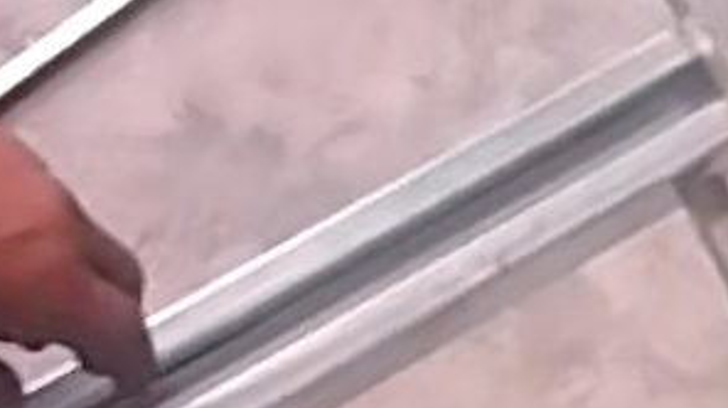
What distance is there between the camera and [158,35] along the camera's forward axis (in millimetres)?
1685

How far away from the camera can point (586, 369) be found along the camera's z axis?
156.4 cm

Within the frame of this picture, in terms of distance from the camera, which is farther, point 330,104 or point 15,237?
point 330,104

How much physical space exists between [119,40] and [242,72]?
12.0 cm

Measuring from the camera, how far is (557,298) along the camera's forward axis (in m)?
1.60

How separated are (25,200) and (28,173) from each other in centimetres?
1.2

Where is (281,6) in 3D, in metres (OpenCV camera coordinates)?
(-0.078, -0.188, 1.688)

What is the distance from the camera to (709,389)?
158.9cm

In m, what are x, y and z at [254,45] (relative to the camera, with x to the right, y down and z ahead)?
(-0.103, -0.150, 1.678)

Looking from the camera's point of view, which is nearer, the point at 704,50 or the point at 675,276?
the point at 704,50

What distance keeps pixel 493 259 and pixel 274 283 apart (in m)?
0.10

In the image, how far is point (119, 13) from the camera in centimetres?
169.3

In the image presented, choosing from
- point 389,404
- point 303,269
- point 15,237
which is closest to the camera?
point 15,237

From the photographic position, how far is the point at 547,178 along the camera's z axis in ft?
2.57

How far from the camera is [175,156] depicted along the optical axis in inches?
65.01

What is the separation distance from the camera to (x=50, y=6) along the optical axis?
5.534 ft

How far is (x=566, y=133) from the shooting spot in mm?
784

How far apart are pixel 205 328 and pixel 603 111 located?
7.98 inches

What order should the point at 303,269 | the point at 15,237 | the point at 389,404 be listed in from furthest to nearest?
the point at 389,404 > the point at 303,269 > the point at 15,237

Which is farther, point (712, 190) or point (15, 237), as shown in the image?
point (712, 190)

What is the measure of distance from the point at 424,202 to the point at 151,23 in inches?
38.17

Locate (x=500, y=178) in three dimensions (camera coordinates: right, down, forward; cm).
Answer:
(6.1, -1.1, 78.5)

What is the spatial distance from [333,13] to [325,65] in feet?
0.17
